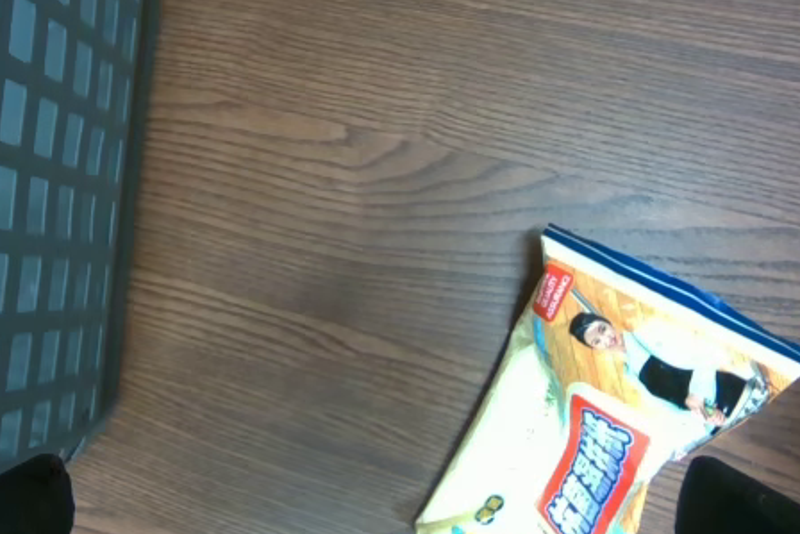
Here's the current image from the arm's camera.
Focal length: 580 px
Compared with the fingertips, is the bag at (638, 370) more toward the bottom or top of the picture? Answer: The bag at (638, 370) is nearer the top of the picture than the fingertips.
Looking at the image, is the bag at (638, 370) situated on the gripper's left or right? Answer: For the bag at (638, 370), it's right.
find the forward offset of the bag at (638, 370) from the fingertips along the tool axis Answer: That'd be 16.4 cm.
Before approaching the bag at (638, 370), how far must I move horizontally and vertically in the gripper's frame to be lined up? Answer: It's 13.4 cm to the right and 9.0 cm down.
